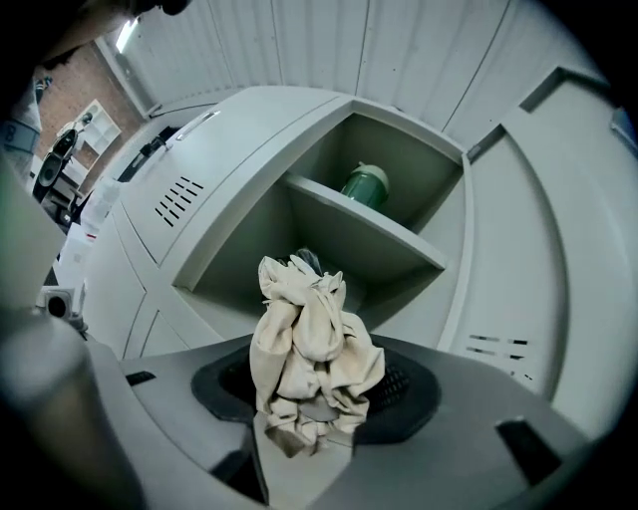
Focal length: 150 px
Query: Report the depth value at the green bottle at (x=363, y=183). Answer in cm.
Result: 25.4
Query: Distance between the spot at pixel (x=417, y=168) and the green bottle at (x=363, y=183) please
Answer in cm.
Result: 14.7
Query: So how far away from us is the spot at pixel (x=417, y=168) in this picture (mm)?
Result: 266
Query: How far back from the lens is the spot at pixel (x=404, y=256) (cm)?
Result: 22.5
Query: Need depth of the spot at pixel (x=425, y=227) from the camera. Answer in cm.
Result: 28.7
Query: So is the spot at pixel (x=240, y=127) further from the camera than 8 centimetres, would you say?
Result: Yes.
